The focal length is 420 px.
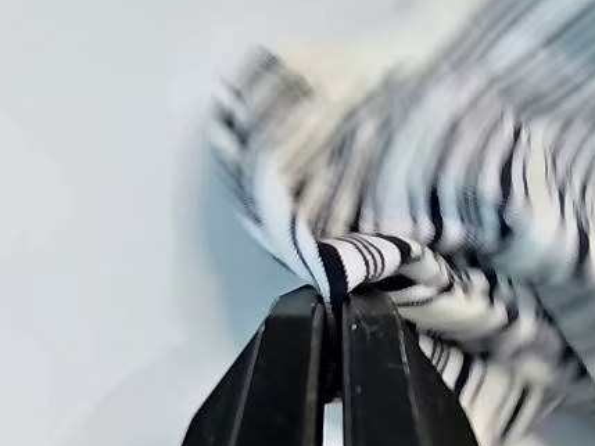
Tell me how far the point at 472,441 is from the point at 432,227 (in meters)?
0.070

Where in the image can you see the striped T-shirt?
(565, 198)

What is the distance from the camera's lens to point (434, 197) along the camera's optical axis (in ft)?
0.395

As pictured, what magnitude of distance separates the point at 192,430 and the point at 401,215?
0.079 meters

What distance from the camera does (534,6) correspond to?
169 mm

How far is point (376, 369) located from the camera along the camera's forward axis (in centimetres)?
6.1

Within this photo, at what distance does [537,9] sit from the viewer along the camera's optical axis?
0.553 feet

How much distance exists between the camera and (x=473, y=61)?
0.544 feet

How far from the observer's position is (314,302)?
7.8 centimetres

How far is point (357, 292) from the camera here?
0.082 metres

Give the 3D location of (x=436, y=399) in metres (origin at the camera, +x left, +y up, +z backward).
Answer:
(-0.021, -0.026, -0.058)

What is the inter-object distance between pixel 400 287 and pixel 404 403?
0.152 feet

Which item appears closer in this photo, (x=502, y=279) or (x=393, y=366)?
(x=393, y=366)

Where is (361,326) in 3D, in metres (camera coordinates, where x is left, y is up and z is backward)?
(-0.011, -0.018, -0.071)

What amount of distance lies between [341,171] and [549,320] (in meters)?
0.076

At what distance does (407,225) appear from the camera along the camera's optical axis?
0.380 feet
